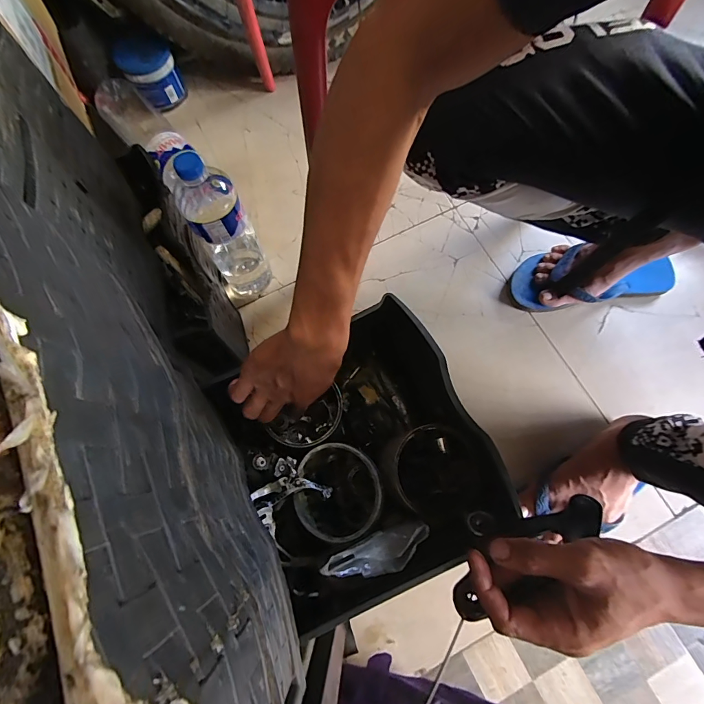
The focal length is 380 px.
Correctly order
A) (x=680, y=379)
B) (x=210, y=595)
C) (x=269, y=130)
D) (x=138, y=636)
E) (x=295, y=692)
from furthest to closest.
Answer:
1. (x=269, y=130)
2. (x=680, y=379)
3. (x=295, y=692)
4. (x=210, y=595)
5. (x=138, y=636)

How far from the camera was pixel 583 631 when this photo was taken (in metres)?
0.255

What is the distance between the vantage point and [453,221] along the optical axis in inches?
27.79

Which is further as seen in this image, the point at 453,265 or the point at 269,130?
the point at 269,130

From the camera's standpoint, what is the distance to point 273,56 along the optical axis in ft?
2.567

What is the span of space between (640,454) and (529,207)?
31.5cm

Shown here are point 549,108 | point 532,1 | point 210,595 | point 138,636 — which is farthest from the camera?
point 549,108

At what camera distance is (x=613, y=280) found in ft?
1.926

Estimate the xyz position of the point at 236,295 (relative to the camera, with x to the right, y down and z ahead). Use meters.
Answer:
(-0.200, -0.098, 0.667)

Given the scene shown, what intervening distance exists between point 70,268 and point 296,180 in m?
0.651

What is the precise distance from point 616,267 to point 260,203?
2.000 feet

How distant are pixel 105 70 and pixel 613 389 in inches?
41.83

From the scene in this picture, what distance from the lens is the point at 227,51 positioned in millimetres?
758

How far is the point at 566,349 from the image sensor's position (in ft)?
2.080

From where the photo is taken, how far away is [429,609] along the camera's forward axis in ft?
1.746

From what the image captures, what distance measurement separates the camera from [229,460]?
37.2 cm

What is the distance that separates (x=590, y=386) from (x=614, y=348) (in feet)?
0.276

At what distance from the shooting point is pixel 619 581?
0.256 metres

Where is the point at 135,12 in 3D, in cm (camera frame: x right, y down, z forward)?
(-38.8, -60.9, 68.9)

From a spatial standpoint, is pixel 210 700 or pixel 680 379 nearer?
pixel 210 700

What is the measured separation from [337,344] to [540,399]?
0.411 m

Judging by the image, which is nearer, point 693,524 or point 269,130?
point 693,524

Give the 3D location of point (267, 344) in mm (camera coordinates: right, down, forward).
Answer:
(-85, -7, 386)
